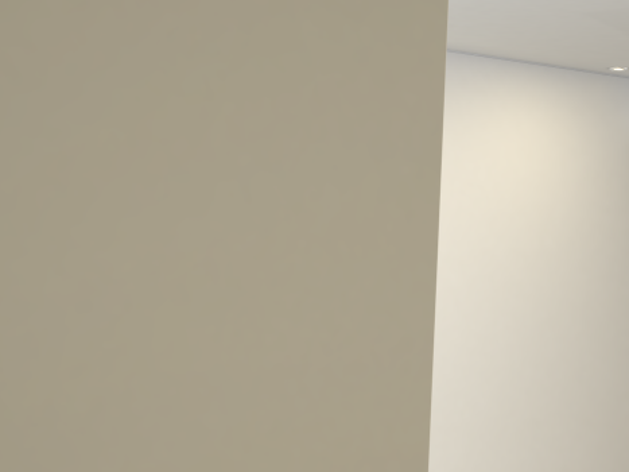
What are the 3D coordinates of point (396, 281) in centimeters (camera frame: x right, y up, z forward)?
(7, -4, 108)

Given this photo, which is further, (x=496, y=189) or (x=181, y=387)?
(x=496, y=189)

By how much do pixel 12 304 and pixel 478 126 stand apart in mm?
7596

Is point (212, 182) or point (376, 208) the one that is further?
point (376, 208)

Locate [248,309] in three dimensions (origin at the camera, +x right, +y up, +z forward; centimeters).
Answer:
(-6, -6, 100)

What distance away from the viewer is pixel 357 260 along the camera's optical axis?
106 centimetres

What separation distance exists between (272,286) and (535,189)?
25.4 ft

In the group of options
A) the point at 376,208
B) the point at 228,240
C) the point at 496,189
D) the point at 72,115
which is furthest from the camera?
the point at 496,189

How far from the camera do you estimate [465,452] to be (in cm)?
825

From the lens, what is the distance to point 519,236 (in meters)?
8.50

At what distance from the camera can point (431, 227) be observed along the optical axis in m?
1.09

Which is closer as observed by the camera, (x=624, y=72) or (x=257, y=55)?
(x=257, y=55)

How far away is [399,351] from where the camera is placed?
3.53 feet

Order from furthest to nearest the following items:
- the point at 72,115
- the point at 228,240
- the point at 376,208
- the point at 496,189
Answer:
the point at 496,189, the point at 376,208, the point at 228,240, the point at 72,115

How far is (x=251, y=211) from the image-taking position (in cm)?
101

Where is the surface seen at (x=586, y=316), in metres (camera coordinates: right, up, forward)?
(1.97, -0.58, 8.79)

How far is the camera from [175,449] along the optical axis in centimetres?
97

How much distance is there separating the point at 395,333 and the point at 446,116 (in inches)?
285

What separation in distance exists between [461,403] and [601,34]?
2615 mm

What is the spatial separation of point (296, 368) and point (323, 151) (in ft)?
0.62

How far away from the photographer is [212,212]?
0.99m

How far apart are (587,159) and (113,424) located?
8174mm

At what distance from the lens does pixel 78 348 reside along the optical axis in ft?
3.06
